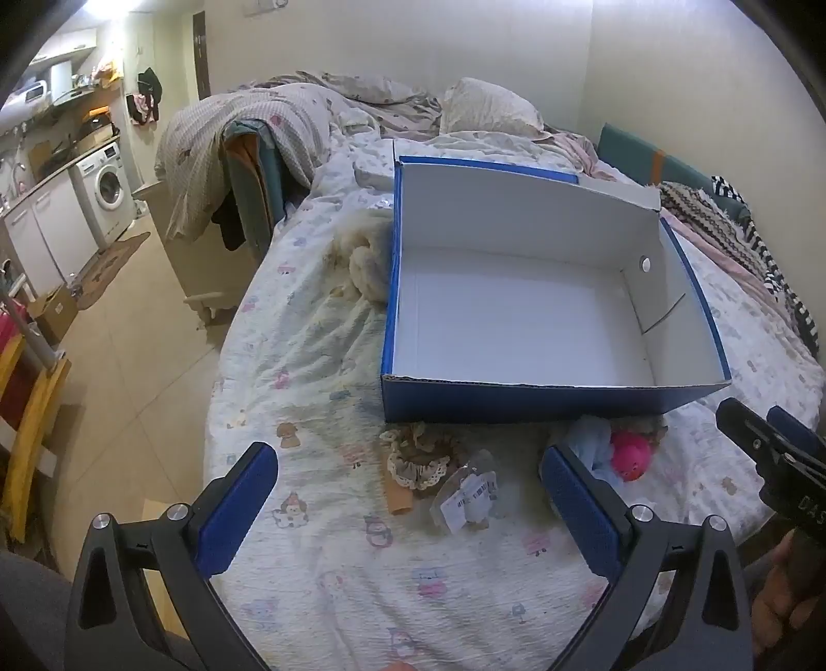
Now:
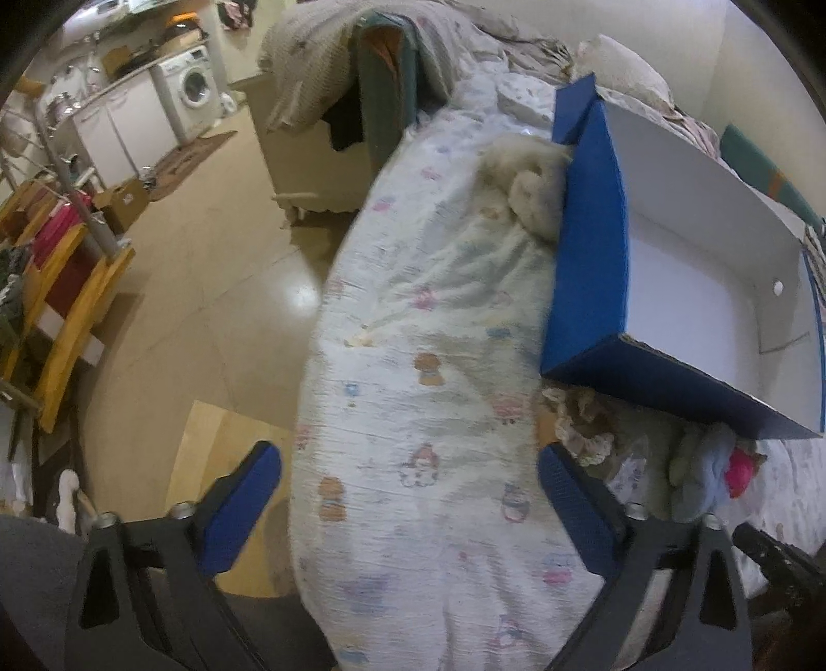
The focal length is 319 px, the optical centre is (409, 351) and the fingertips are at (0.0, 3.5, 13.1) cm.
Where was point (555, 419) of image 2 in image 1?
[389, 455]
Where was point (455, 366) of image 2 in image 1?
[308, 429]
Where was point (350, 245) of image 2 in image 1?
[227, 345]
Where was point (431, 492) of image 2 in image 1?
[303, 530]
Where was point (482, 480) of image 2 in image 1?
[345, 516]
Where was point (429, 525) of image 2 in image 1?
[304, 556]
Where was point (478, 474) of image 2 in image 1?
[341, 511]
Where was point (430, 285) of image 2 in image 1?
[286, 367]
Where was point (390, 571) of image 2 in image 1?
[276, 593]
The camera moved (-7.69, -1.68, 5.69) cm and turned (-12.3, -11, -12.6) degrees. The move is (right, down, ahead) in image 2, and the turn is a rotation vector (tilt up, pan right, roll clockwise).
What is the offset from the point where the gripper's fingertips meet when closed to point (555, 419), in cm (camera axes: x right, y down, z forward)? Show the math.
Match in image 1: (389, 455)
Lens distortion: too large to triangulate
Depth by eye ≈ 19.6 cm
Right of the camera ≈ 9.9 cm
Down from the camera ≈ 4.6 cm
From the fingertips = (right, down, depth) − fingertips = (9.9, 4.6, 19.6) − (0.0, 3.5, 13.1) = (9.9, 1.1, 6.5) cm
If I closed now, would that point be between the fingertips? no
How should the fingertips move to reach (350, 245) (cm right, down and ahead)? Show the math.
Match in image 1: (227, 345)
Lens distortion: too large to triangulate
Depth by eye ≈ 29.3 cm
Right of the camera ≈ -5.8 cm
Down from the camera ≈ -10.3 cm
From the fingertips = (right, down, depth) − fingertips = (-5.8, -10.3, 29.3) − (0.0, 3.5, 13.1) = (-5.8, -13.8, 16.2) cm
If I closed now, would that point be between the fingertips? no
